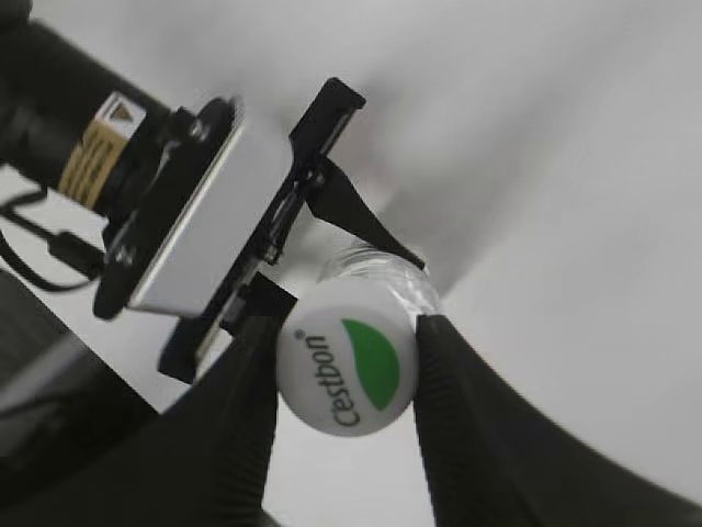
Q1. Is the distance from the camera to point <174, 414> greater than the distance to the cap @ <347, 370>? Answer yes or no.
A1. no

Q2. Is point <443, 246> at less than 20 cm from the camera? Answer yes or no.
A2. no

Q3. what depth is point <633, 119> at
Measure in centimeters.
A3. 32.0

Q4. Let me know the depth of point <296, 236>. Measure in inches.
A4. 13.6

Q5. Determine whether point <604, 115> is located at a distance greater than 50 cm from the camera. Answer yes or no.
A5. no

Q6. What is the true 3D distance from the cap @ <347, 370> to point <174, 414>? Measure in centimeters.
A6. 3.8

